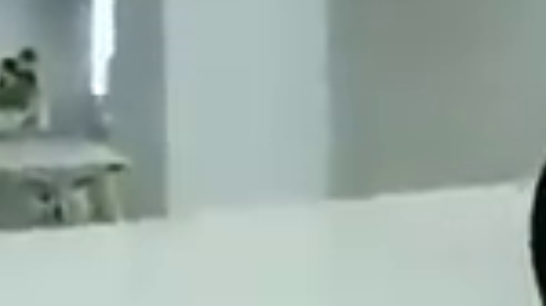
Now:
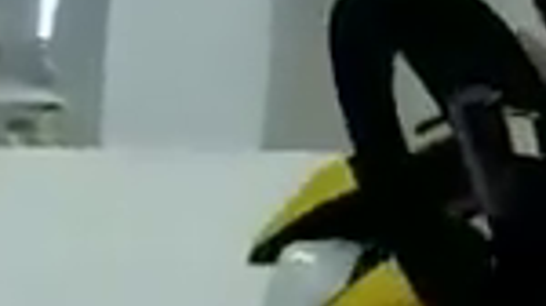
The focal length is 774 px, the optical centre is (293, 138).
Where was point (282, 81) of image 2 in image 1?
[344, 125]
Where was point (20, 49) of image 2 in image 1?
[75, 106]
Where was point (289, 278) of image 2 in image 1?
out of view
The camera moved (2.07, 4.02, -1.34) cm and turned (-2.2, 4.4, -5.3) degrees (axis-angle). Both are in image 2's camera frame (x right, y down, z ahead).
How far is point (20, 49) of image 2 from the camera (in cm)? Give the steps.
In image 1: (75, 106)
Lens distortion: too large to triangulate
Depth by eye: about 475.1 cm
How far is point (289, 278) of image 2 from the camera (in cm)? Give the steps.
In image 1: out of view, so can't triangulate
Depth by eye: about 26.1 cm
